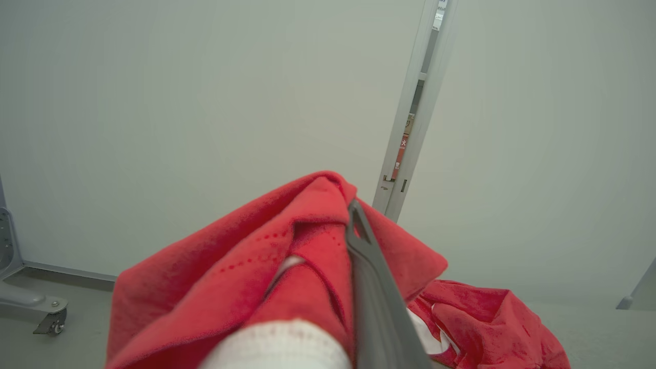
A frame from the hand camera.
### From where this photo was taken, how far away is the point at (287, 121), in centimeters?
59.0 centimeters

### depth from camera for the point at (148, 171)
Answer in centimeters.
61.1 centimeters

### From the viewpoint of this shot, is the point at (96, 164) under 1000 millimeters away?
yes

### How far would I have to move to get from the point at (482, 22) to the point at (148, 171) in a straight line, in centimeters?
84.7 centimeters

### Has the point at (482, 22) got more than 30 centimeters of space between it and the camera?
yes

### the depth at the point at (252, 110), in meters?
0.576 meters

